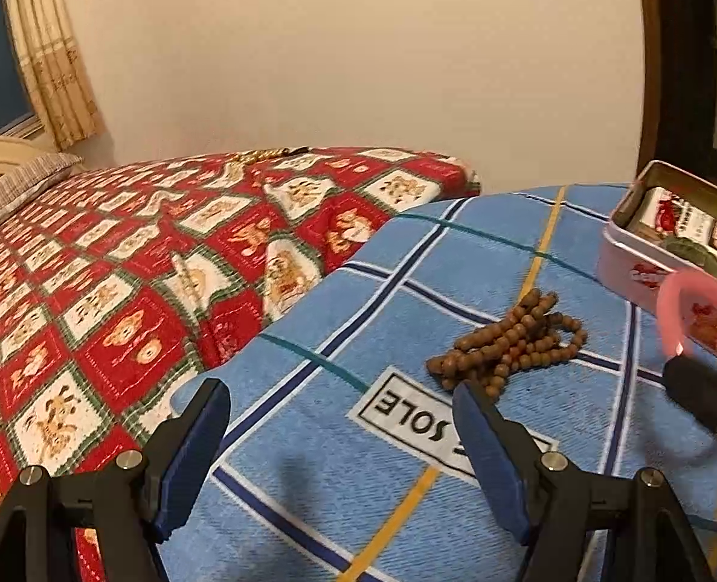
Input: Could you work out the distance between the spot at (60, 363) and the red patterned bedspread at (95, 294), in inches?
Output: ~3.9 inches
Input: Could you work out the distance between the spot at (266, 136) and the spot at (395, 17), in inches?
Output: ~32.7 inches
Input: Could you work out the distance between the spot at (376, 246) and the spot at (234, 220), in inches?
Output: ~6.8 inches
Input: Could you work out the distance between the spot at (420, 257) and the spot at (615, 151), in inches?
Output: ~47.2 inches
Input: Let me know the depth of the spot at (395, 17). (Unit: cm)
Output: ~102.3 centimetres
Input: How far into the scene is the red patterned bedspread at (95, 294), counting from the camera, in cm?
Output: ~30.5 centimetres
